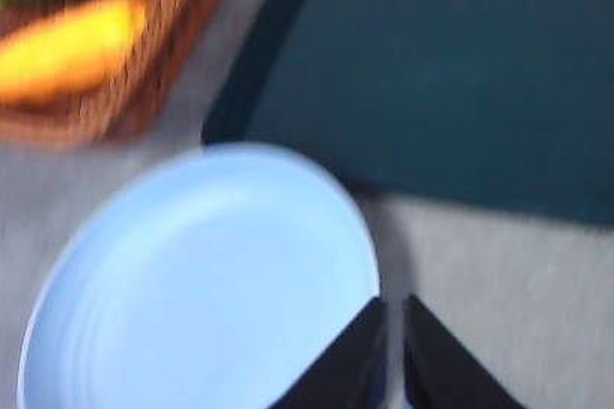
<question>Which of the image's two halves, right or left, should you print if you want the yellow-orange corn out of the print?
a: left
b: right</question>
<answer>b: right</answer>
<question>If you stood beside the camera facing the same way as the lens, which side is the blue plate at [199, 313] on, right or left?
a: right
b: left</question>
<answer>b: left</answer>
<question>The flat black tray at [462, 89] should sit in the middle of the final image. Adding canvas is not allowed, only trimming: which side, left or right?
a: left
b: right</question>
<answer>a: left</answer>
